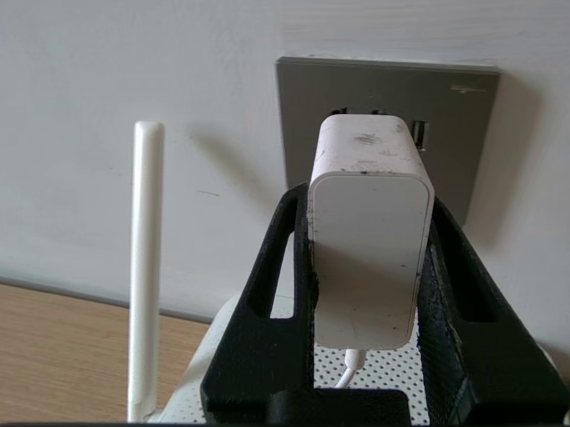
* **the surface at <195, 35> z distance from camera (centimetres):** 16.9
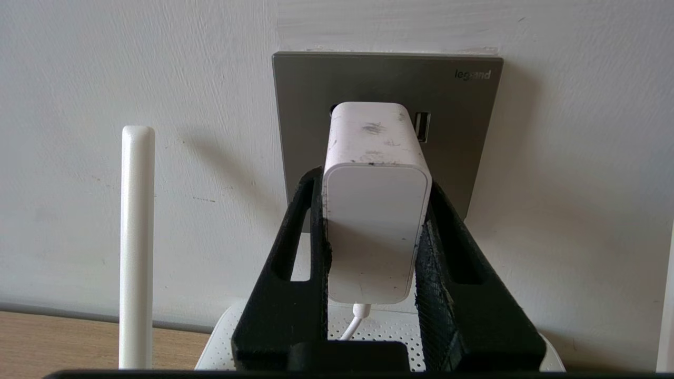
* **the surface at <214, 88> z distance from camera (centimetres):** 14.4
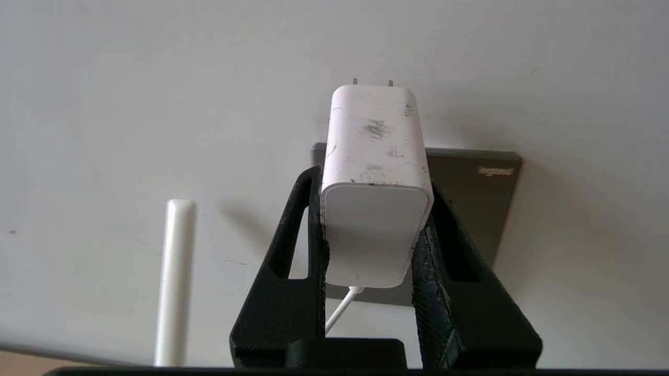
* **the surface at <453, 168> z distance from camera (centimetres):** 13.1
